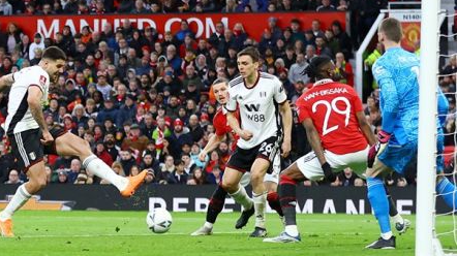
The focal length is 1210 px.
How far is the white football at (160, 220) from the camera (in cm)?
1406.2
